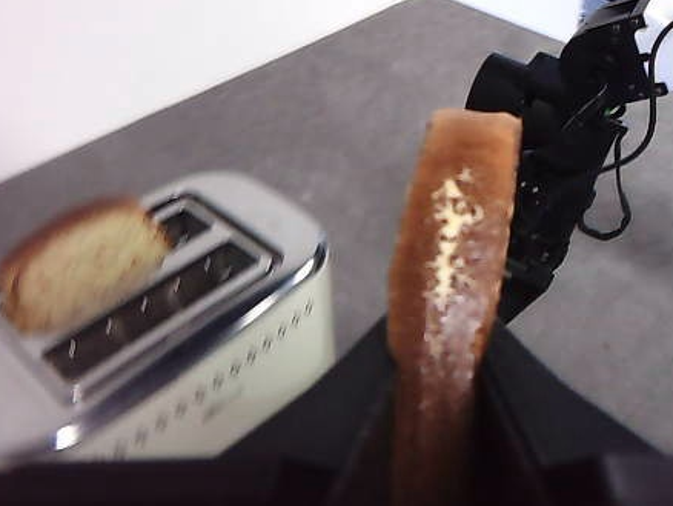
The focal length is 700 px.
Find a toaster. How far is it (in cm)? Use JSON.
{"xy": [182, 366], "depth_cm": 41.8}
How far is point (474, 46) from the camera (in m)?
1.120
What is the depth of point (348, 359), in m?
0.104
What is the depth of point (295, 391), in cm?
53.6
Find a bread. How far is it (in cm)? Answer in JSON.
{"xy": [99, 251], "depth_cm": 46.1}
